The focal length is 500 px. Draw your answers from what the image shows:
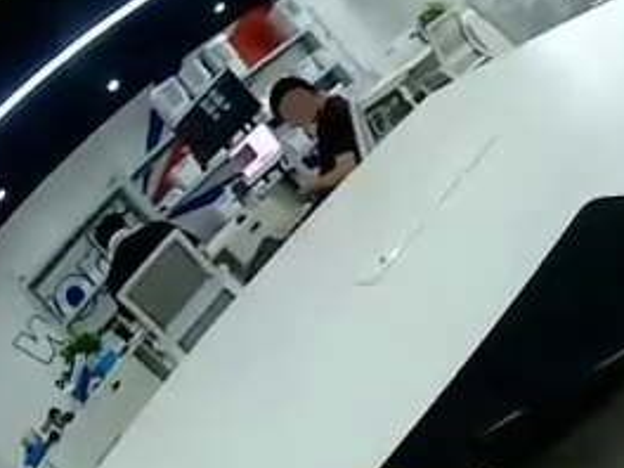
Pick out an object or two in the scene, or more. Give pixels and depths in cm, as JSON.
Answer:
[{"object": "seated person", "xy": [315, 128], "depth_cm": 225.5}]

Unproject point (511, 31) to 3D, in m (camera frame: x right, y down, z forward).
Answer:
(0.698, -0.754, 1.611)

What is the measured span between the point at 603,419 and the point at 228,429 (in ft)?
1.37

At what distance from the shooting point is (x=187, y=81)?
496.7cm

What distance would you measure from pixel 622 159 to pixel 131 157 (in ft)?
17.35

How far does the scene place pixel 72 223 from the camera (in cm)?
476.2

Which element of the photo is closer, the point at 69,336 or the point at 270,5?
the point at 69,336

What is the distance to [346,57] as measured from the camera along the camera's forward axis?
5581mm

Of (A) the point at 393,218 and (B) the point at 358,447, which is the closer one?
(B) the point at 358,447

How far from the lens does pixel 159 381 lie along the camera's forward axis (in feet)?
8.20

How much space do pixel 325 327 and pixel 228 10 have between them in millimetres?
5507

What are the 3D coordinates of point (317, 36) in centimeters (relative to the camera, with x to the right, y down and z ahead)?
(-1.4, -228.2, 549.9)

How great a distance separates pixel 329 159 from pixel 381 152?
3.658 ft

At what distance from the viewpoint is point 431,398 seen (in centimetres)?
29.0

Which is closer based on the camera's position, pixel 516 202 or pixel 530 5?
pixel 516 202

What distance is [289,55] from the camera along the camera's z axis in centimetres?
552.0

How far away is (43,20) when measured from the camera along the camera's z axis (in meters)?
2.99

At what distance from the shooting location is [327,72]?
18.373ft
